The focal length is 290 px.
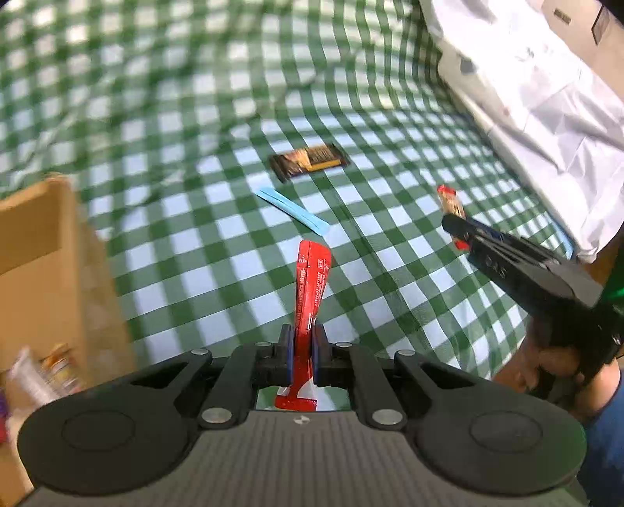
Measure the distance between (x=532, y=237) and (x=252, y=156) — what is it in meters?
0.577

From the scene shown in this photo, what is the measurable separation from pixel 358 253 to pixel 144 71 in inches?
16.01

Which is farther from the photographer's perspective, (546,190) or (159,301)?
(546,190)

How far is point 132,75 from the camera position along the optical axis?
302 mm

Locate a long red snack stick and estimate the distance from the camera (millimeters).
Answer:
(310, 285), 160 millimeters

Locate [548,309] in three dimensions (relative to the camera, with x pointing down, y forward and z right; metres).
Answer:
(0.031, 0.132, 0.155)

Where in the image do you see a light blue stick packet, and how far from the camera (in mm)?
(291, 211), 382 mm

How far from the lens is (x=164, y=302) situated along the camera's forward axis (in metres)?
0.295

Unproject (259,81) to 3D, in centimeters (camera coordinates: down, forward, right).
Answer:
(-30.4, 42.1, -7.6)

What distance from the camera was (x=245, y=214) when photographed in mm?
371

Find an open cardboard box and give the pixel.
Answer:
[43, 250]

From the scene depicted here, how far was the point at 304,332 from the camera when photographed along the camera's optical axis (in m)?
0.143

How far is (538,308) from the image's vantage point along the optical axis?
140 millimetres

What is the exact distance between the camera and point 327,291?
1.094ft

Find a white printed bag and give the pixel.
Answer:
(546, 98)

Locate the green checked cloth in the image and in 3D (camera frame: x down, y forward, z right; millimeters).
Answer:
(195, 254), at (-7, 331, -129)

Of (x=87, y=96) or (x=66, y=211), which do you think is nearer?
(x=66, y=211)

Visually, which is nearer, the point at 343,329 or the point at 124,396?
the point at 124,396

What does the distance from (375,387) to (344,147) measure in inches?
18.38

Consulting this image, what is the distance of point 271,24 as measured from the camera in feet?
1.267

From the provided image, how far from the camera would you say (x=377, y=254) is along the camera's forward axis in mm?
375

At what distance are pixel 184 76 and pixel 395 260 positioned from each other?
1.388ft
